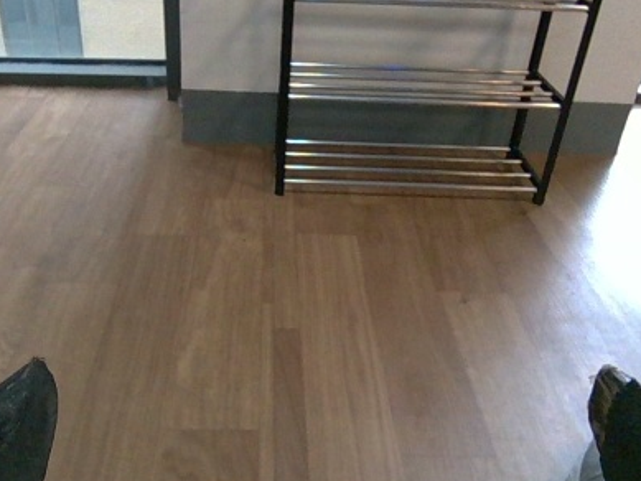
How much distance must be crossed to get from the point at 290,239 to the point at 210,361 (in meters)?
0.310

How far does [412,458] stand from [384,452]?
3.1cm

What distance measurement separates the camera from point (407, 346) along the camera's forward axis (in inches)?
34.80

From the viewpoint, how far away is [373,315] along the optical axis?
3.066ft

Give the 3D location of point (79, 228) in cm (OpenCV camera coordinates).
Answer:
(-40.0, -2.1, 106.4)

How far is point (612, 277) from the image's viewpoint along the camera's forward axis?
105.6cm

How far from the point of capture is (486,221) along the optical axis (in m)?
1.176

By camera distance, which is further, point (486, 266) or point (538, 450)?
point (486, 266)

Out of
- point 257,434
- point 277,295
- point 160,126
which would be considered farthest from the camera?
point 160,126

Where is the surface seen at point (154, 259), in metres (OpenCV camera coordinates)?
(-0.259, 0.029, 1.005)

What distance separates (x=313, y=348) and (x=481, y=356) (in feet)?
0.721

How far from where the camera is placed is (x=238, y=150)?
1.350m

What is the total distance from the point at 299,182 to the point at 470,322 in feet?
1.479

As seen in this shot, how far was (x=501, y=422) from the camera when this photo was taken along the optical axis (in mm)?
788

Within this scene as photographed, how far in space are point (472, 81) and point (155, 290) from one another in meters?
0.726

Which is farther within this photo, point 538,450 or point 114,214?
point 114,214

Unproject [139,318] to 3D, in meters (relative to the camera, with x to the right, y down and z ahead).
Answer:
(-0.249, 0.108, 0.886)

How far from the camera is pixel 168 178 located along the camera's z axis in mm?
1227

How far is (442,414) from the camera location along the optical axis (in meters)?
0.789

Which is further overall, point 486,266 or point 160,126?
point 160,126

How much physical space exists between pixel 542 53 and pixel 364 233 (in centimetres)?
50.7

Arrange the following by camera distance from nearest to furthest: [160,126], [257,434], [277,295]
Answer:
[257,434]
[277,295]
[160,126]

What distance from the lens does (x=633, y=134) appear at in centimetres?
154.9
